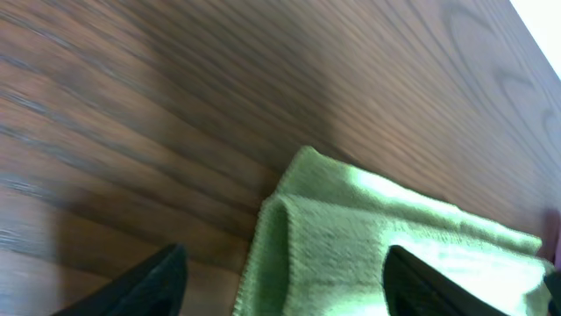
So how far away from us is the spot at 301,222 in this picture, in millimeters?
107

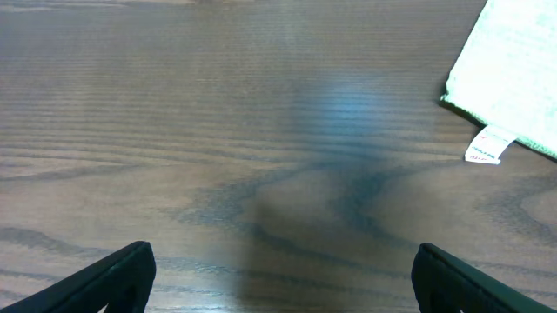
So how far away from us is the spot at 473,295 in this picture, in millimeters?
66

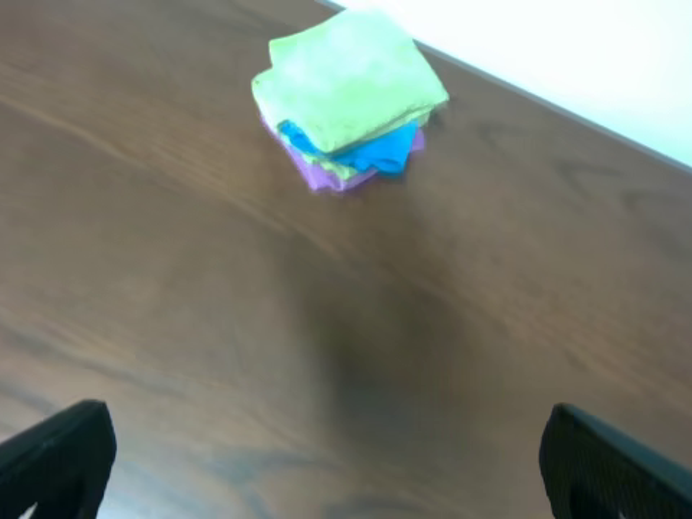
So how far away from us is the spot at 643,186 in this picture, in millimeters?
614

